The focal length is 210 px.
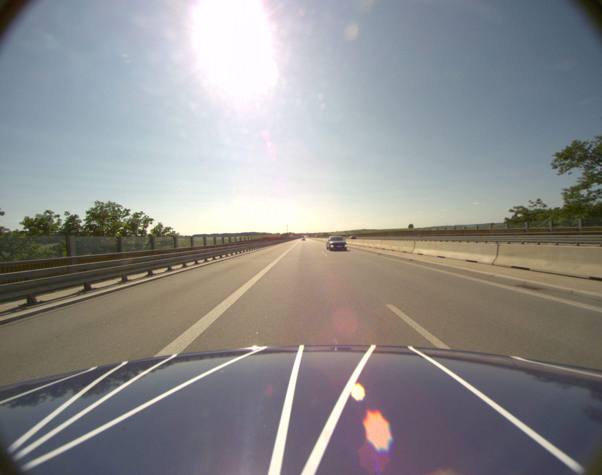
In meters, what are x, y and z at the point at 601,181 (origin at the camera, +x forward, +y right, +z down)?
(18.56, 26.29, -5.10)

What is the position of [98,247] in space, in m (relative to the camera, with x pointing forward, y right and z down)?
(15.29, -14.71, 0.53)

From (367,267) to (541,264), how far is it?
588 cm

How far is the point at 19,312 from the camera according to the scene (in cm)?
503

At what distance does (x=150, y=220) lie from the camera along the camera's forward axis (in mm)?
18238

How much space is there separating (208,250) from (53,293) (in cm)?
952

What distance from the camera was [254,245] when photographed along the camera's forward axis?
29.3 metres

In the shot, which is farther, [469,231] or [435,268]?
[469,231]

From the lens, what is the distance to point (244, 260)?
1585 centimetres

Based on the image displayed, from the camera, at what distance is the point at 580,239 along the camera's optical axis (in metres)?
15.8

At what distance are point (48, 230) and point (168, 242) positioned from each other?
9.43m

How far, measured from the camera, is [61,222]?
12.3 metres

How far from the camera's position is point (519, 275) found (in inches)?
268

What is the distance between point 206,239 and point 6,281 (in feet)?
41.3

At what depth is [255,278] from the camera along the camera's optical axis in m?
8.78

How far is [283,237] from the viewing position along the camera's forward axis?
261 ft

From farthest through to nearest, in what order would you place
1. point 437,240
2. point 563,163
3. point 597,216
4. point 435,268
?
point 437,240
point 597,216
point 563,163
point 435,268

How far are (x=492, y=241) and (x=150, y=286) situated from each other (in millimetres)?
32930

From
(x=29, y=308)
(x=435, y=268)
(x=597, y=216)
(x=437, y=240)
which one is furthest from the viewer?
(x=437, y=240)

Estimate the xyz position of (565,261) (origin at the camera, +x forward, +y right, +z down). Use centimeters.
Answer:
(598, 745, 62)

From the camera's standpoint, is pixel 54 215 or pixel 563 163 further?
pixel 563 163

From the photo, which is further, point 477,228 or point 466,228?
point 466,228

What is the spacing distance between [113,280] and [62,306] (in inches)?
68.1
